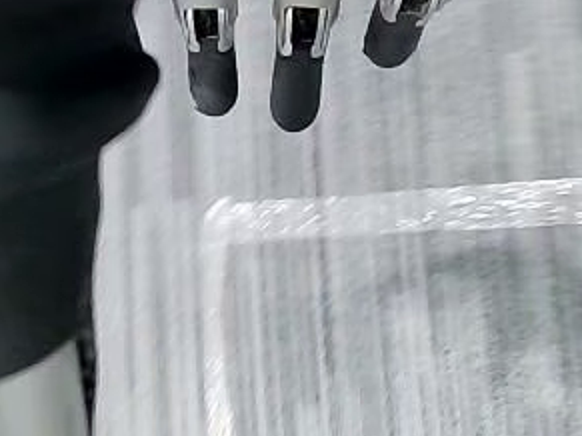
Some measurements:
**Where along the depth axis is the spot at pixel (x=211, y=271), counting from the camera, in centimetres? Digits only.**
65.7

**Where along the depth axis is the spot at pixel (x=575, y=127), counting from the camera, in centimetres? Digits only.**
50.9

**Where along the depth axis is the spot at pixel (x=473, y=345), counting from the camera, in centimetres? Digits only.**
55.6

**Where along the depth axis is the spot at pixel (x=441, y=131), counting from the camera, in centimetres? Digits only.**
55.0

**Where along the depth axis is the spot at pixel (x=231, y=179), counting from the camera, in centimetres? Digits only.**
63.9

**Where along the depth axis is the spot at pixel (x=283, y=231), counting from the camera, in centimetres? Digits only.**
61.9

